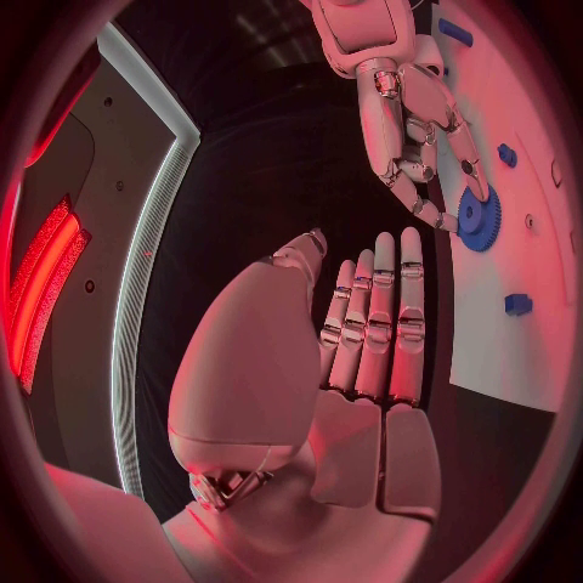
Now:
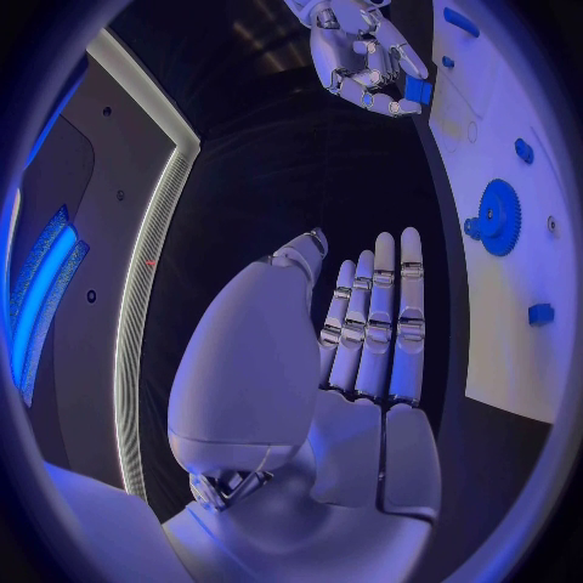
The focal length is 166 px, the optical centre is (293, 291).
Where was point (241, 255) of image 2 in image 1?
[239, 248]
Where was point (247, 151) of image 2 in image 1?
[247, 145]
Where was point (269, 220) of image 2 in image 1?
[267, 214]
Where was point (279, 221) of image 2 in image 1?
[278, 216]
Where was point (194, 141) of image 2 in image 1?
[194, 133]
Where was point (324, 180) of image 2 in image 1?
[323, 177]
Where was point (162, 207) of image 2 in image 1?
[161, 198]
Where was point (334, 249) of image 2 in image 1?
[332, 248]
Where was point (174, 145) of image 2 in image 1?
[174, 136]
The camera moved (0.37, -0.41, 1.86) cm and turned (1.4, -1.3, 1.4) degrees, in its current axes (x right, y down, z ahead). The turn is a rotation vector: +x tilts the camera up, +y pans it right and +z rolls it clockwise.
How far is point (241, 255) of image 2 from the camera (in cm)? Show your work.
In image 1: (239, 248)
Lens distortion: too large to triangulate
Estimated depth ≈ 78.2 cm
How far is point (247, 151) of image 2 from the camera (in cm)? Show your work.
In image 1: (247, 145)
Lens distortion: too large to triangulate
Estimated depth ≈ 98.1 cm
